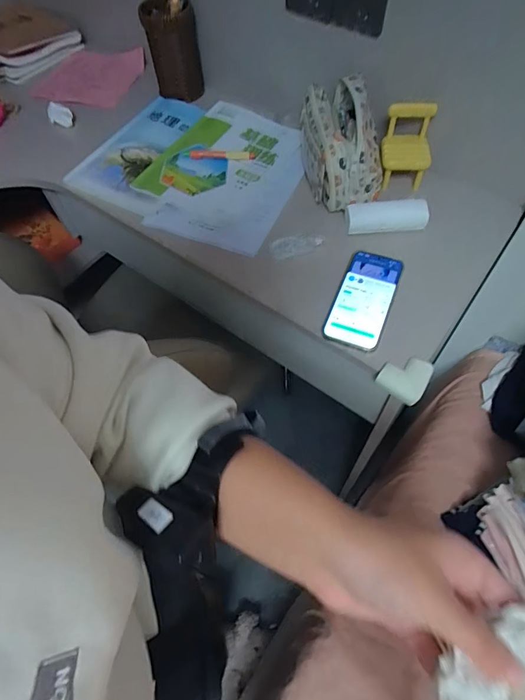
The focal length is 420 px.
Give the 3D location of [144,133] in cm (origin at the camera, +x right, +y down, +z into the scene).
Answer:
(-23.4, -42.9, 83.1)

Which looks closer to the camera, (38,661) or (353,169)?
(38,661)

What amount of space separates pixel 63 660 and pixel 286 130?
0.850 m

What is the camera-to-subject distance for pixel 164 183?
0.726 metres

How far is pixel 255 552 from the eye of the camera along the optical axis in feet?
0.889

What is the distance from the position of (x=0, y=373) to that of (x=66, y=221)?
34.73 inches

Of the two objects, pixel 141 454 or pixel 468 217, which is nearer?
pixel 141 454

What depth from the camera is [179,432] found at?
280 mm

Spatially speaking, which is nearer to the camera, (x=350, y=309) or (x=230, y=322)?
(x=350, y=309)

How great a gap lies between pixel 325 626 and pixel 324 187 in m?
0.704

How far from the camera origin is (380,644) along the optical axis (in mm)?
649

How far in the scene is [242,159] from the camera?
75.1 centimetres

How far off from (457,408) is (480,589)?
2.195ft

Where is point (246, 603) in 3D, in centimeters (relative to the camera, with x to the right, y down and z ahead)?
(-4.2, 65.5, 108.3)

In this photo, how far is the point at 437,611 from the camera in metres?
0.222

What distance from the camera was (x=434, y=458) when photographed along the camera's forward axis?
0.808 metres

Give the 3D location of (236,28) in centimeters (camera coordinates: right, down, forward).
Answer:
(-4.5, -56.7, 73.8)

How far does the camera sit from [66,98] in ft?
2.954

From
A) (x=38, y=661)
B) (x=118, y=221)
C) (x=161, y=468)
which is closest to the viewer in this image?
(x=38, y=661)

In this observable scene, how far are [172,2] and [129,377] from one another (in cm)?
75.5

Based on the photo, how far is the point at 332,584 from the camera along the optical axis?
0.802 feet

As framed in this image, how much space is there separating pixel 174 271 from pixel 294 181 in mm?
262

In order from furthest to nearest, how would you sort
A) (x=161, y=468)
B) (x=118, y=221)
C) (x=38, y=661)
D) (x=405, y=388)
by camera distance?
(x=118, y=221) > (x=405, y=388) > (x=161, y=468) > (x=38, y=661)
